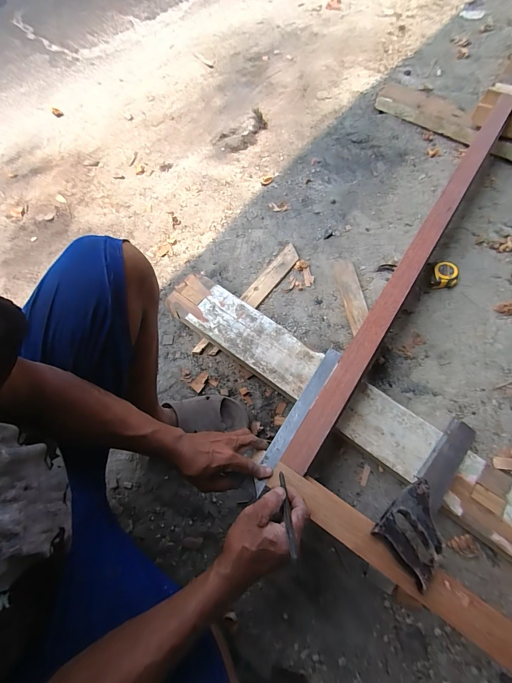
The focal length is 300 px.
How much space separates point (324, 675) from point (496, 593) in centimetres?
34.8

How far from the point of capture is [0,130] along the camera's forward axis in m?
1.168

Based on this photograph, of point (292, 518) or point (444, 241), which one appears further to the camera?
point (444, 241)

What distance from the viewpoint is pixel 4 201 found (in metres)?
1.044

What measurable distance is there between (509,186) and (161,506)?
133.7 centimetres

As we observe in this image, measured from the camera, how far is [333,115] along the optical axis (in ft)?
3.698

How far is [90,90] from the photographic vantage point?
1260 mm

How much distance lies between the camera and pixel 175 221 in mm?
960

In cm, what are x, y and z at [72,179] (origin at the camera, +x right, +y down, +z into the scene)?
(-64.3, -56.7, 105.6)

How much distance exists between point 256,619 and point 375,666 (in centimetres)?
21.6

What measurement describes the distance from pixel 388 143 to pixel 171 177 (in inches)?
29.76

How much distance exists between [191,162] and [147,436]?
989mm

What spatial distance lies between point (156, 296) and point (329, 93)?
1.207m

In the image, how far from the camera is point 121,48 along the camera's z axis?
135.8 centimetres

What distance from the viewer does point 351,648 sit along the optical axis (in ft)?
1.780

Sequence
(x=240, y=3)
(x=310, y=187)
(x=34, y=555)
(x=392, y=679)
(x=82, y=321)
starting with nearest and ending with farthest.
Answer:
(x=34, y=555) < (x=82, y=321) < (x=392, y=679) < (x=310, y=187) < (x=240, y=3)

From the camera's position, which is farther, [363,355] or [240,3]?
[240,3]

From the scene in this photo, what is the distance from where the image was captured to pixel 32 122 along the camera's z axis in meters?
1.177

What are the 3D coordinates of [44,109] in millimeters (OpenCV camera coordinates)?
(-852, -933, 1216)

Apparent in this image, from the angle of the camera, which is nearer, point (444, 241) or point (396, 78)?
point (444, 241)

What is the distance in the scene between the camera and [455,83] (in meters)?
1.187

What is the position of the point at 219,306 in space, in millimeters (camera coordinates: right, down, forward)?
(-92, -88, 761)

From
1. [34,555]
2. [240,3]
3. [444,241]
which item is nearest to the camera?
[34,555]
